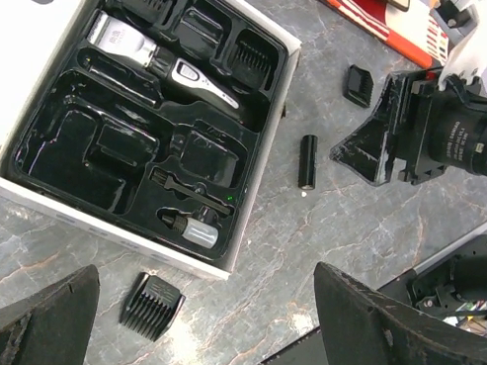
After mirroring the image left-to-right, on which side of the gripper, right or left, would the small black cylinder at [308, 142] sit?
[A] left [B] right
[A]
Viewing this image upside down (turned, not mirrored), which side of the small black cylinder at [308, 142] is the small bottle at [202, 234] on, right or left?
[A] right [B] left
[A]
